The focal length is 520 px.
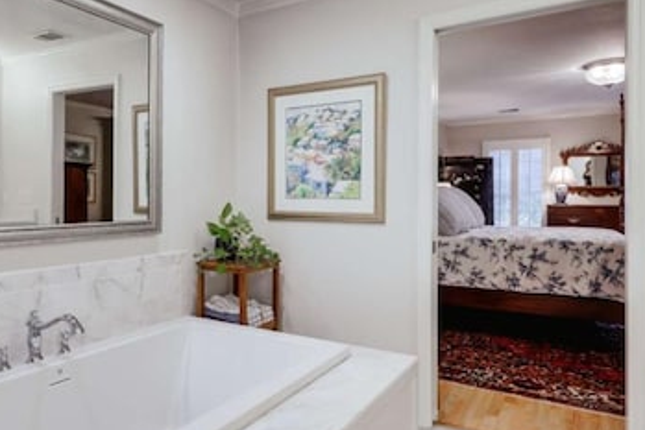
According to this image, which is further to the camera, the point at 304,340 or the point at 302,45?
the point at 302,45

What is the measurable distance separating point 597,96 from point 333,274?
523 cm

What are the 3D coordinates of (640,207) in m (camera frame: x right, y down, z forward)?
(1.26, -0.03, 2.30)

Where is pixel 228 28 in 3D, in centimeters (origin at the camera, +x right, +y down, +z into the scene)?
(-59, -114, 316)

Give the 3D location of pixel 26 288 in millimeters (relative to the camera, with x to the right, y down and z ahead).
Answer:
(-1169, 292, 1919)

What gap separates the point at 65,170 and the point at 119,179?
283 mm

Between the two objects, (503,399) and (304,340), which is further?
(503,399)

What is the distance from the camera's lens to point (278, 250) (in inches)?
123

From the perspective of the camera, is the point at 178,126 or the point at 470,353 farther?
the point at 470,353

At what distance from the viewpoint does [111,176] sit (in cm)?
237

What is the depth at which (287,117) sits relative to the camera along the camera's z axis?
3.09m

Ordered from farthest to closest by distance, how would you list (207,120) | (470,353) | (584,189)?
(584,189) → (470,353) → (207,120)

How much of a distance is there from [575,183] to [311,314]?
592cm

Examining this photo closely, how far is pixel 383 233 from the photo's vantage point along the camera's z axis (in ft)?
9.36

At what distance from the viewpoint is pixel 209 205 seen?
2979 millimetres

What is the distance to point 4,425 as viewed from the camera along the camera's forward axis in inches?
64.3

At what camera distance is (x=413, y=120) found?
2777 mm

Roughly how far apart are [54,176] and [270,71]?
4.90ft

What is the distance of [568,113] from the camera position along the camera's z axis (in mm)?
7812

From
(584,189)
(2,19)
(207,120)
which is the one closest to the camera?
(2,19)

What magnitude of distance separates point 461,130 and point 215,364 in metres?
7.01

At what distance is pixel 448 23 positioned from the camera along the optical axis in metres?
2.68

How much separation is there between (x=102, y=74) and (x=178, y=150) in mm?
567
